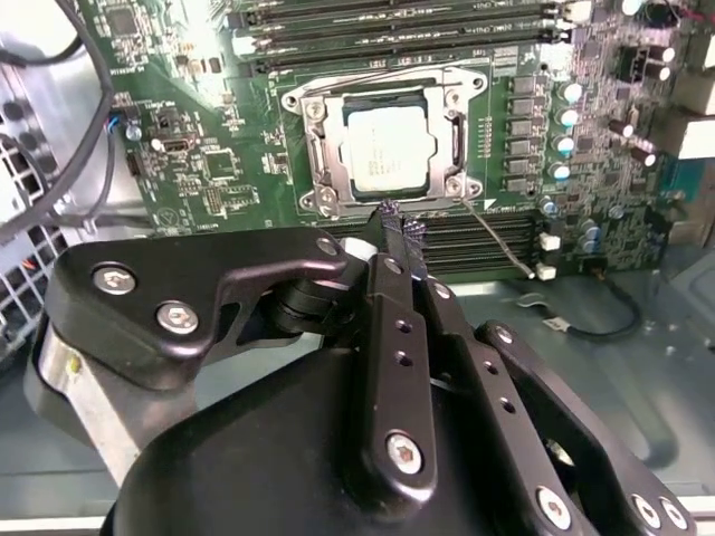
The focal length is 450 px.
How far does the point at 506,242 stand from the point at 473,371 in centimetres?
18.8

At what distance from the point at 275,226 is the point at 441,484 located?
0.697 feet

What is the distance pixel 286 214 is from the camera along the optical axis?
259 millimetres

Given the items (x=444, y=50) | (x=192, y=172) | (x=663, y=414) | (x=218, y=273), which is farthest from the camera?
(x=192, y=172)

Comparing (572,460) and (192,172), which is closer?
(572,460)

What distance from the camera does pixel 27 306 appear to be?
0.245 metres

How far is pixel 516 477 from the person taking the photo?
0.217ft

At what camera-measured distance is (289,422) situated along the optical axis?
6.7 centimetres

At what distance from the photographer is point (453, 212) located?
0.256 meters

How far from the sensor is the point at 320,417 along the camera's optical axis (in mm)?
71

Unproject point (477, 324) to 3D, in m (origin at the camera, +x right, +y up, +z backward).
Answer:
(0.070, -0.034, -0.254)

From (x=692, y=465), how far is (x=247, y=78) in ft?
0.833

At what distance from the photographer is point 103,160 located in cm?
26.0

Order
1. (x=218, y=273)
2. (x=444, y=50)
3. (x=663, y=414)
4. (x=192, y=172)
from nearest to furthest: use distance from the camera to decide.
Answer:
(x=218, y=273) → (x=663, y=414) → (x=444, y=50) → (x=192, y=172)

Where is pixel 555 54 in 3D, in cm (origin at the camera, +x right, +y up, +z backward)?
(9.6, 10.2, -21.1)

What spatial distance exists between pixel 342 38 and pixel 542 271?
165mm

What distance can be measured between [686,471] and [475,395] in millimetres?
139

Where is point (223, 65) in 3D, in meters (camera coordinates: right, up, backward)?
(-0.065, 0.099, -0.218)

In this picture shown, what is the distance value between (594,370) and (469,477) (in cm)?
17.3

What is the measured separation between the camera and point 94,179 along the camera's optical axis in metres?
0.266

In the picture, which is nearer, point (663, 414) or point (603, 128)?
point (663, 414)

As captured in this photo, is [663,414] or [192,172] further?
[192,172]

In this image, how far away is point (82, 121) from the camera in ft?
0.813
